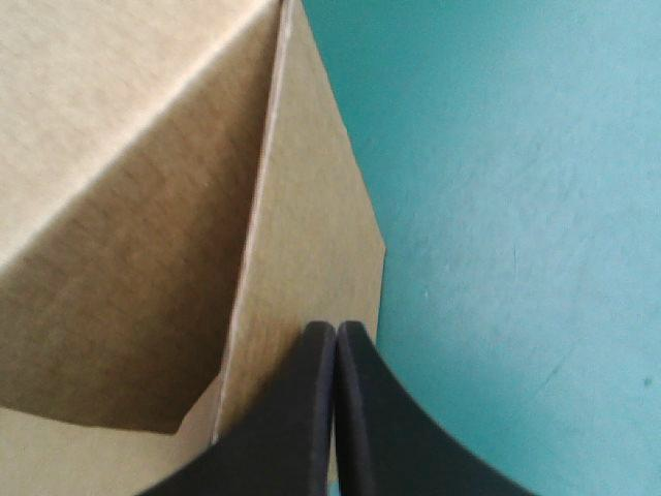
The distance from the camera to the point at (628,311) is 9.3 inches.
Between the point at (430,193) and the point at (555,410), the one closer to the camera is the point at (555,410).
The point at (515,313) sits 9.8 inches from the camera.
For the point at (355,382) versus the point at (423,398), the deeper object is the point at (423,398).
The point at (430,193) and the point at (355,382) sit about 7.7 inches from each other.
